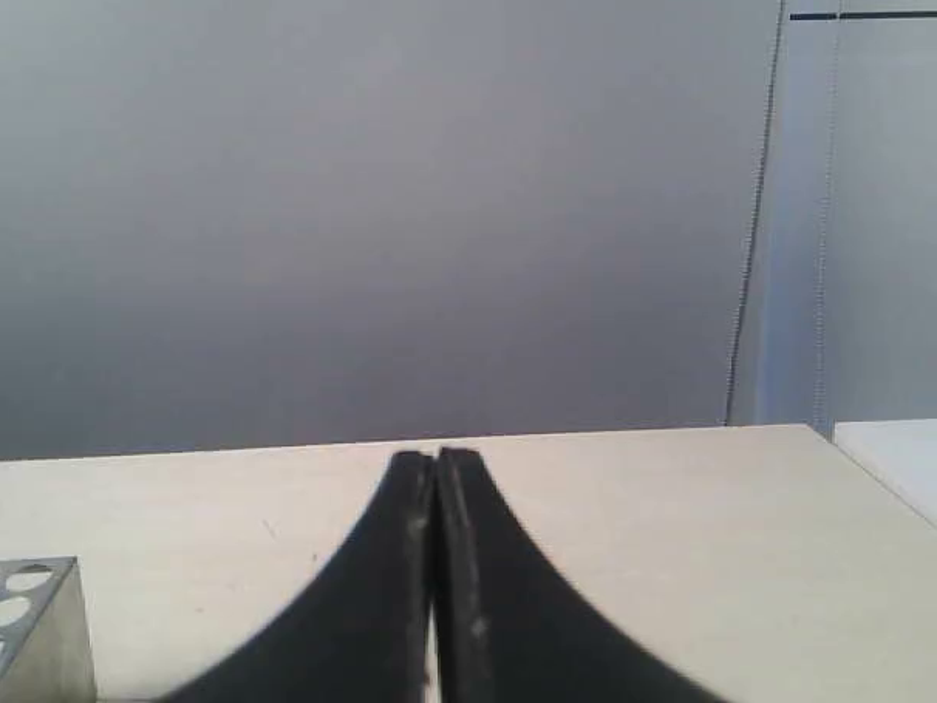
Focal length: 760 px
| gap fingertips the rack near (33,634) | 31.8 cm |
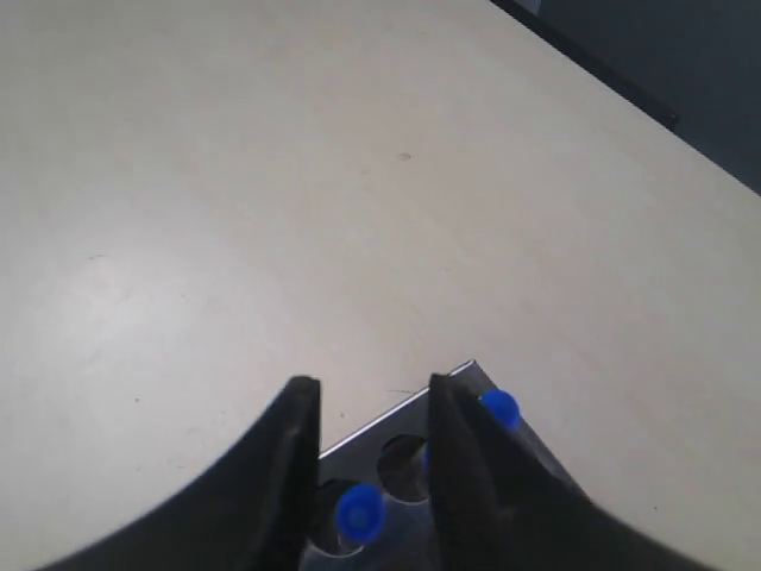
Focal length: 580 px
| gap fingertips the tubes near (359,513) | 3.9 cm |
